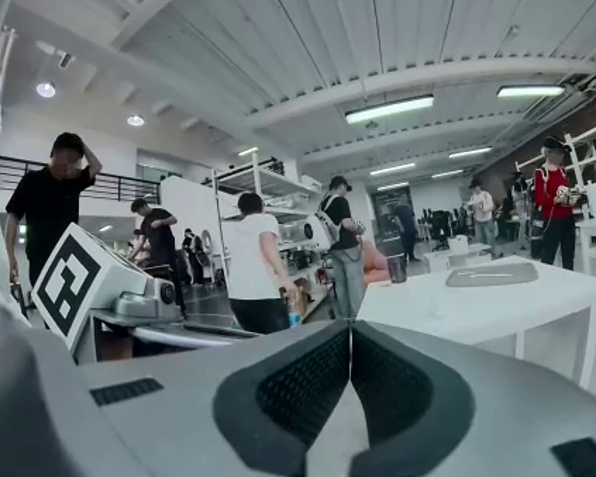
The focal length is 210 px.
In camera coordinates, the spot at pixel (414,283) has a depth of 89 cm.
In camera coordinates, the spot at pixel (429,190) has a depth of 485 cm.
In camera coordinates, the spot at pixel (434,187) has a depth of 479 cm.
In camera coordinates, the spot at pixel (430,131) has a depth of 347 cm.
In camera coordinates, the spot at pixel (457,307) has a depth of 54 cm.
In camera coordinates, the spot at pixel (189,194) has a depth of 695 cm.
